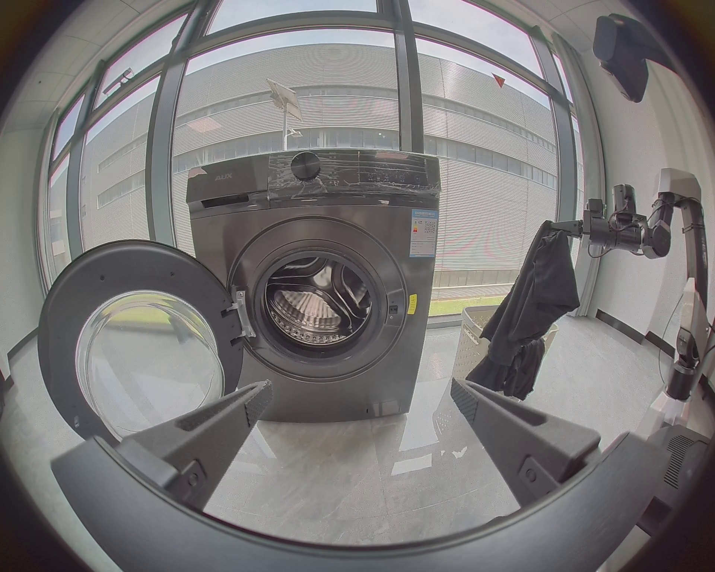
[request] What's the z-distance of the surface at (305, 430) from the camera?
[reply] 58.7 centimetres, roughly.
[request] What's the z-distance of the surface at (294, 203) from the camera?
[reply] 37.3 centimetres, roughly.
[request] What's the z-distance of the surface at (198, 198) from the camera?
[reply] 33.4 centimetres, roughly.
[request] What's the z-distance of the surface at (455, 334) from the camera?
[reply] 116.1 centimetres, roughly.
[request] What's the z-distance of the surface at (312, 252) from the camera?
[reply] 41.9 centimetres, roughly.
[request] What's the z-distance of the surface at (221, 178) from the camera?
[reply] 33.4 centimetres, roughly.
